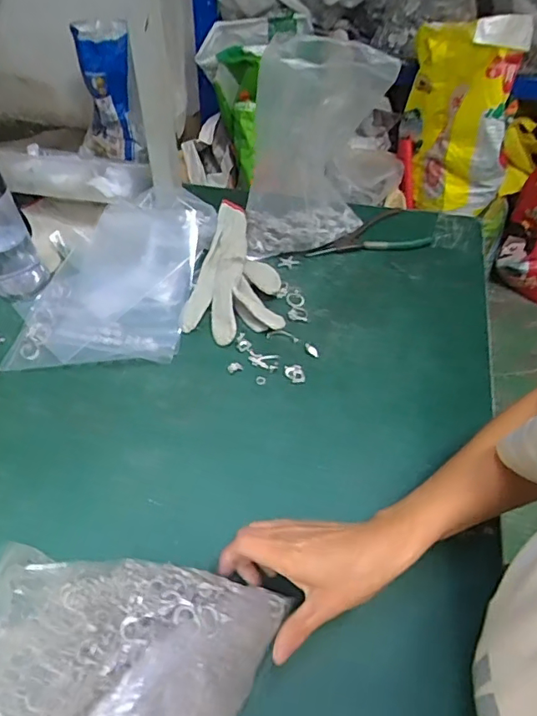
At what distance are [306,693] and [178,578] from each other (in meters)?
0.125

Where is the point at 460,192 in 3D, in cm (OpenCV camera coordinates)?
(54.0, -46.5, 148.1)

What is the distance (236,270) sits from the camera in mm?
633

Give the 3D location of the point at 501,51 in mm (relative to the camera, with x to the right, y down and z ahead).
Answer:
(551, -726, 1251)

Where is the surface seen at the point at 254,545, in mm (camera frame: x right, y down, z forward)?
(-11, 141, 391)

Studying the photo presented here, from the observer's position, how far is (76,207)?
74.0 cm

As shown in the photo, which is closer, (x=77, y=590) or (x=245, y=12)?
(x=77, y=590)

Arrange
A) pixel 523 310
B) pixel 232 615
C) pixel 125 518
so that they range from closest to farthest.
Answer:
pixel 232 615
pixel 125 518
pixel 523 310

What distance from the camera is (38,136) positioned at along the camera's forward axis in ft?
8.313

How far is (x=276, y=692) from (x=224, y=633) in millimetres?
71

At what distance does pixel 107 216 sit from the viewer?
0.693 metres

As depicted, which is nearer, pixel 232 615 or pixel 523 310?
pixel 232 615

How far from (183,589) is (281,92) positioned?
0.500 metres

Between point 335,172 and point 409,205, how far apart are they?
0.270m

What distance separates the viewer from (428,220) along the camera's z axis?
75.1 cm

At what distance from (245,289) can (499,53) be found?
106.0cm

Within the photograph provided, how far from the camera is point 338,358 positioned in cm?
59.5

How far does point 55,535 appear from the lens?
18.26 inches

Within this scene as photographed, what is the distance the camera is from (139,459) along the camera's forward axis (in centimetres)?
51.2

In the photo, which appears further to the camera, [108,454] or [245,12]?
[245,12]

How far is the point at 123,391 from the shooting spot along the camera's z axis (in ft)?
1.849

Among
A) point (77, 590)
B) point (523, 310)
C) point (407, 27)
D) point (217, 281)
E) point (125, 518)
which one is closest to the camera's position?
point (77, 590)

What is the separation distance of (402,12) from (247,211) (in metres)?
1.084
